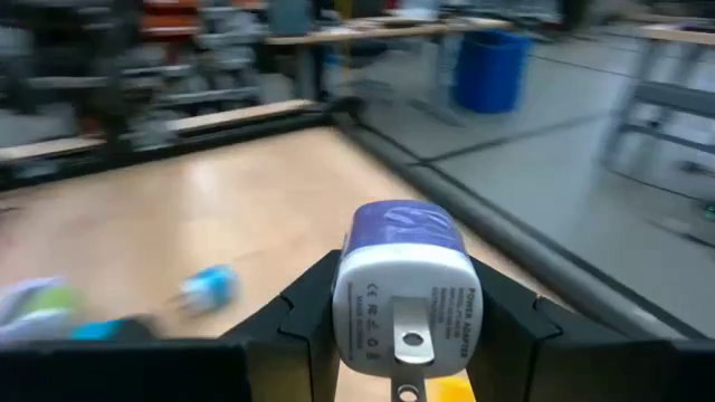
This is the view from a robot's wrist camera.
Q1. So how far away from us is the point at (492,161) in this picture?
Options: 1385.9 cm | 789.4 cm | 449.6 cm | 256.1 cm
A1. 256.1 cm

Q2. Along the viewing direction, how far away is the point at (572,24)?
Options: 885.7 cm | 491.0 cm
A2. 491.0 cm

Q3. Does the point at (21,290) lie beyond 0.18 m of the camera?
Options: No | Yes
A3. Yes

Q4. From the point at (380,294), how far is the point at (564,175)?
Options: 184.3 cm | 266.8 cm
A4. 266.8 cm

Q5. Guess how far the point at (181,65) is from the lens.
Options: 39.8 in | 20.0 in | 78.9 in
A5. 78.9 in

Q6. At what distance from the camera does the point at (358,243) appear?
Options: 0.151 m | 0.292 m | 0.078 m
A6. 0.078 m

